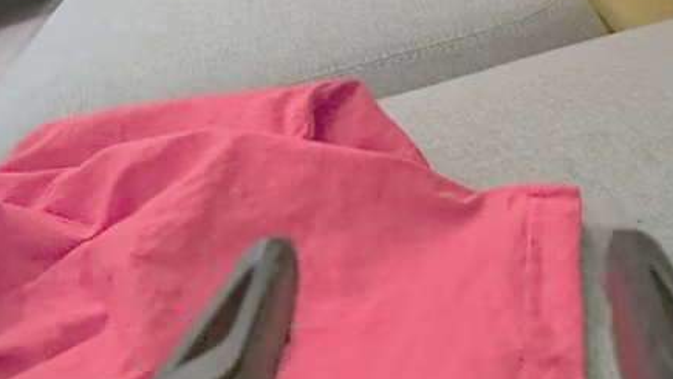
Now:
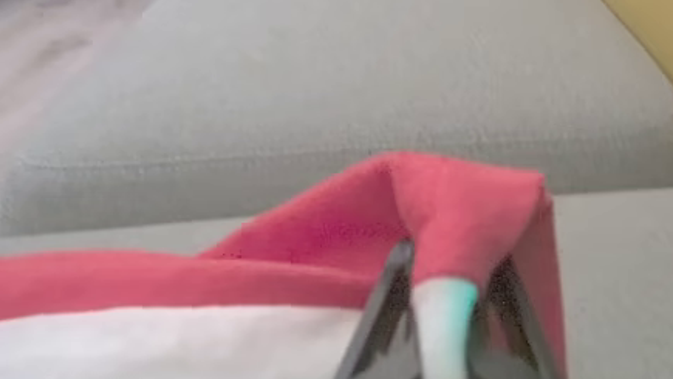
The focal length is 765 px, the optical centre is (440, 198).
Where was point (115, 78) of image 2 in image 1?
[23, 79]
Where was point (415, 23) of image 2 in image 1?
out of view
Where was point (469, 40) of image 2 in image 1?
out of view
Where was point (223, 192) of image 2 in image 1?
hidden
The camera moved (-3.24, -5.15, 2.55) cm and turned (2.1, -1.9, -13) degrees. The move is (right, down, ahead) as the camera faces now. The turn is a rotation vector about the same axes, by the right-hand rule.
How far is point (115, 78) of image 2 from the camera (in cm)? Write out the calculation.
Same point in image 1: (23, 79)
Lens distortion: small
Corrected for the turn = (23, 79) rotated by (-2.1, 1.9, 13) degrees = (91, 23)
Disparity in y = 23 − 78 = -55 px
Pixels from centre = 23 − 198 = -175 px
Depth = (focal length × move down − pixels from centre × move ahead) ÷ disparity = (765 × (-5.15) − (-175) × 2.55) ÷ (-55) = (-3939.75 − (-446.25)) ÷ (-55) = -3493.5 ÷ (-55) = 63.5 cm
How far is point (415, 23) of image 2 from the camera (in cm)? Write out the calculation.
Same point in image 1: out of view, so can't triangulate
Depth by eye ≈ 70.8 cm
